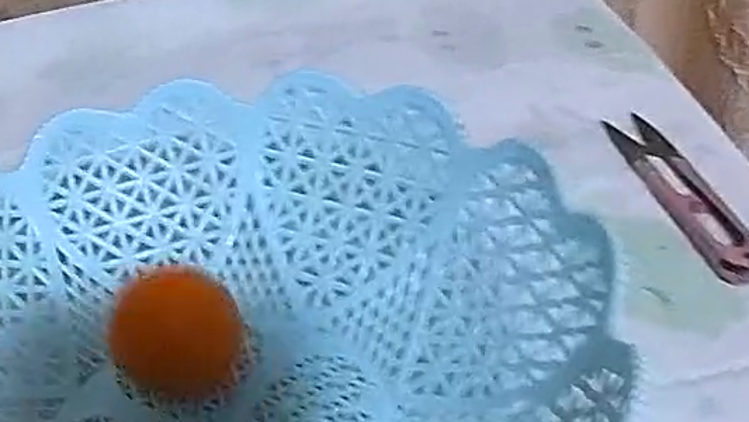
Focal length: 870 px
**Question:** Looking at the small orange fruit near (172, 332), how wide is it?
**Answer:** 37mm

